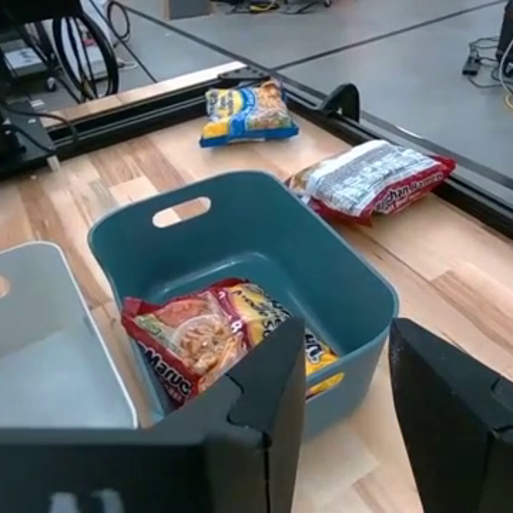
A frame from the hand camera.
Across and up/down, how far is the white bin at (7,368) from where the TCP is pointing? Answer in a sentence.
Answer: For a straight-on approach to the white bin at (7,368), shift the end effector 9.1 in left and 5.4 in down.
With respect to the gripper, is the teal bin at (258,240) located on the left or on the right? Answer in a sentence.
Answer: To line up with the teal bin at (258,240), the gripper must shift left.
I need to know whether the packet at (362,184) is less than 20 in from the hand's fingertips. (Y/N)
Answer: Y
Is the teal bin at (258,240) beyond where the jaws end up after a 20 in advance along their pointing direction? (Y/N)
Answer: N
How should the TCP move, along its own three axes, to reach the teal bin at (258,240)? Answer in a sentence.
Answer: Measured from the fingertips in the tool frame, the teal bin at (258,240) lies 2.1 in left, 2.8 in down and 11.7 in forward.
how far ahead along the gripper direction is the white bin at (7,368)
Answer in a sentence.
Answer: Counting only the direction the gripper points, the white bin at (7,368) is ahead of the jaw tips by 7.7 in.
